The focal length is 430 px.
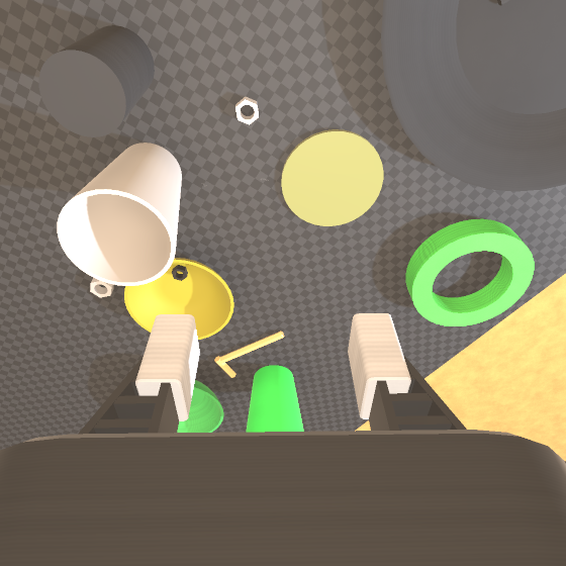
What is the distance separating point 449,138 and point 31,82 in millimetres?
311

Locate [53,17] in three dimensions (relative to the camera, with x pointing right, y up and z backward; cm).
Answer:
(-15.3, 17.6, -28.8)

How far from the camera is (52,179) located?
35.8 cm

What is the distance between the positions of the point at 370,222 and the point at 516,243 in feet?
0.428

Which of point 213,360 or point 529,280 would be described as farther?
point 213,360

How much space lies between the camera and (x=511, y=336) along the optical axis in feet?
5.993

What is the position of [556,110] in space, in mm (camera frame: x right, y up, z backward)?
(211, 133, -334)

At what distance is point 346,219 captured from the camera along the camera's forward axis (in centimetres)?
38.8

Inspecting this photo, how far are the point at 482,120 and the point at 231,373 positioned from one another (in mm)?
360

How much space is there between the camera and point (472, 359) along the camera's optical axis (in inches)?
75.19

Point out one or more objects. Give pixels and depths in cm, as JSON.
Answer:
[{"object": "bowl", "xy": [183, 298], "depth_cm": 43.8}, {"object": "coaster", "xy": [332, 178], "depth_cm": 36.2}, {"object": "cylinder", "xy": [96, 81], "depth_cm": 23.7}, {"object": "nut", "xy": [242, 115], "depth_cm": 32.7}, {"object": "cup", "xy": [122, 223], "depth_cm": 33.6}]

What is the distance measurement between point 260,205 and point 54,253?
0.651 ft

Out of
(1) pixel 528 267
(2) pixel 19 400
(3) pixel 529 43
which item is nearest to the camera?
(3) pixel 529 43

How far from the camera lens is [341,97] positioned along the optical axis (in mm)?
326

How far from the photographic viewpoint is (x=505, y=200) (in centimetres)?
38.6

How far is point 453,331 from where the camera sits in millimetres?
487

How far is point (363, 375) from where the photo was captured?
10.9 centimetres
